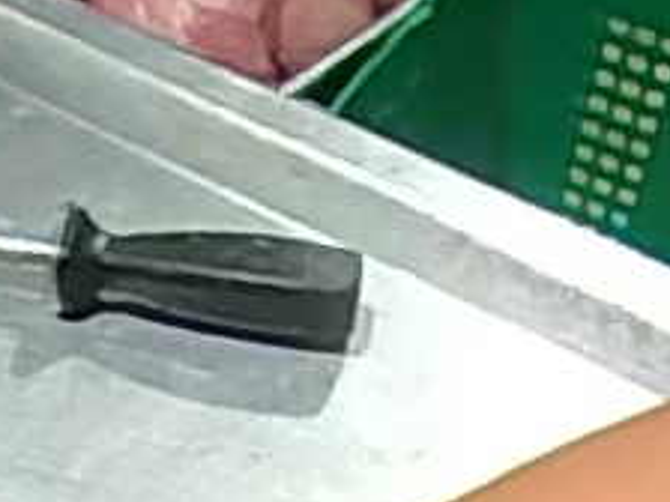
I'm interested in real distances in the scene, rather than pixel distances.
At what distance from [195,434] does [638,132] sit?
491 mm

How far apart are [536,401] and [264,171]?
152 millimetres

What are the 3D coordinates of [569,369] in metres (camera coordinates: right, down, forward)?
(0.090, 0.046, 0.711)

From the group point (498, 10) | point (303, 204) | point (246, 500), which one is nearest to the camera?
point (246, 500)

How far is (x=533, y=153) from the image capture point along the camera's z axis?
107.4cm

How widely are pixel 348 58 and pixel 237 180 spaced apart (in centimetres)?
32.6

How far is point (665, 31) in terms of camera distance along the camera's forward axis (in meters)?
1.103

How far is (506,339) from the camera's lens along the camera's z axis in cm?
72.0

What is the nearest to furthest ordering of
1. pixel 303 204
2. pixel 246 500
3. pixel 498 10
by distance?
1. pixel 246 500
2. pixel 303 204
3. pixel 498 10

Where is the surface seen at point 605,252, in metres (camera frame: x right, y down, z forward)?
(0.106, 0.001, 0.728)

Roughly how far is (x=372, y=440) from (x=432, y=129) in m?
0.403

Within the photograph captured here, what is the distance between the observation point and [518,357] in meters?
0.716

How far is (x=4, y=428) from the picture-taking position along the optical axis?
67.3 centimetres

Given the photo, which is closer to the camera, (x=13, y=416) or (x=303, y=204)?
(x=13, y=416)

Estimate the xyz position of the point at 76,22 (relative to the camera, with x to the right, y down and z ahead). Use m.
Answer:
(-0.116, -0.103, 0.812)

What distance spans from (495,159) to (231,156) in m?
0.332

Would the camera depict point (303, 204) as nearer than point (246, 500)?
No

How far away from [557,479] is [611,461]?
0.44 inches

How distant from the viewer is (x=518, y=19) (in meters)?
1.066

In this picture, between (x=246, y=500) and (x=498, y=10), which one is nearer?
(x=246, y=500)

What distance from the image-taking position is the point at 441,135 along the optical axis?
106.5cm

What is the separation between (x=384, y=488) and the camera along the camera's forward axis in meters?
0.673

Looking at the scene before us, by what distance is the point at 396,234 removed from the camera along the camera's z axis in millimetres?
749
